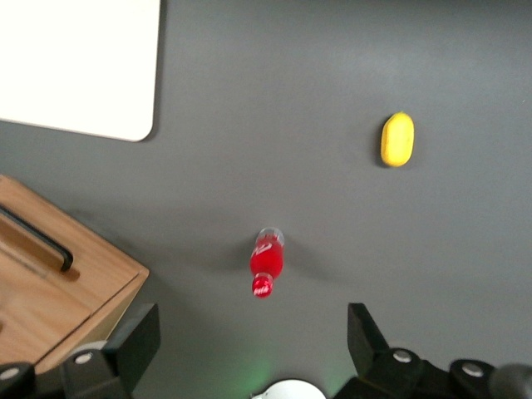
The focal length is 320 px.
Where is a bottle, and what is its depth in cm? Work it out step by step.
Location: (267, 255)
Edge pixels: (250, 262), (282, 263)
Apparent size = √((282 − 250)² + (263 − 262)²) = 32 px
Actual size ≈ 4.8 cm
Distance from the camera = focal length × actual size ÷ apparent size = 320 × 4.8 ÷ 32 = 48.0 cm
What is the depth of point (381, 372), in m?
0.087
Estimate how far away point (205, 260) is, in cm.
62.9
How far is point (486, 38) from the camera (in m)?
0.509
